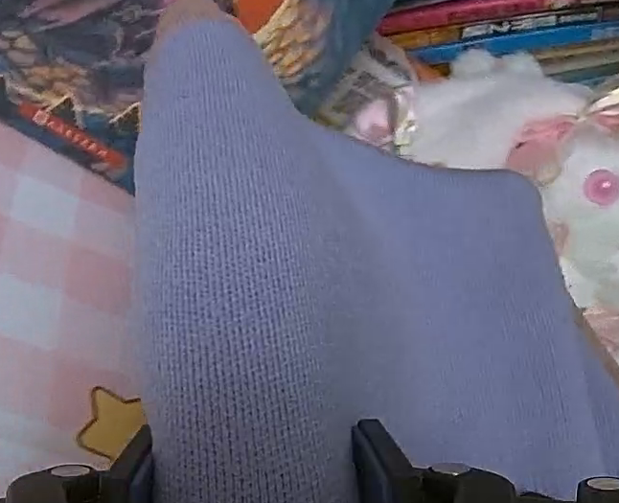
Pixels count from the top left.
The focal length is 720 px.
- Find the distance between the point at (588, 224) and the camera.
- Depth: 12.6 inches.
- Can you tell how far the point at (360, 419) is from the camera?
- Somewhere near 5.4 inches.
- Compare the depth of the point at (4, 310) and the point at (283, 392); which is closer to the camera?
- The point at (283, 392), I think.
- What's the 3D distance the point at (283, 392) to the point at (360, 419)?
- Straight line: 0.8 inches.
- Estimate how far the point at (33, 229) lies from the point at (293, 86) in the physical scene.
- The distance is about 4.4 inches.
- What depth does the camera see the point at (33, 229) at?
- Close to 9.7 inches.
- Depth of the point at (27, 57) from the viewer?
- Maybe 10.0 inches.
